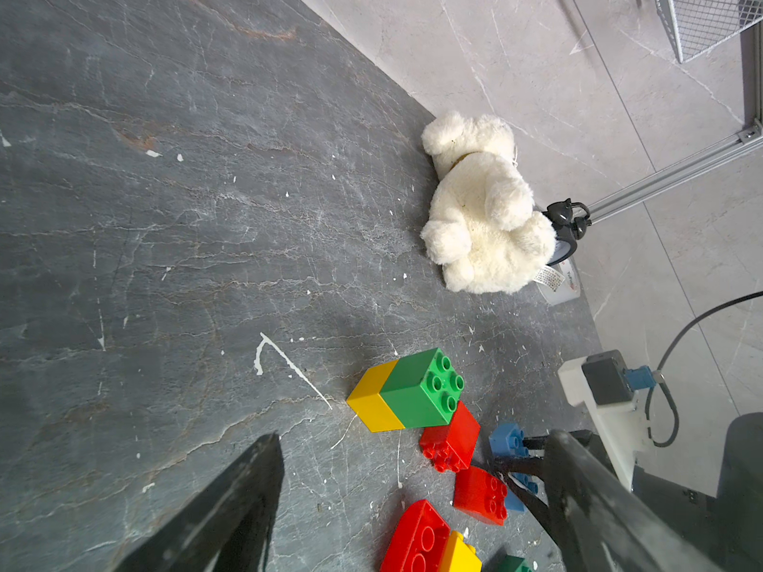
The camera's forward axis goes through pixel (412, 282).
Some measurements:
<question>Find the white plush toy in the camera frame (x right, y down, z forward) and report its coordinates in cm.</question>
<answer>[8.5, -3.8, 36.0]</answer>
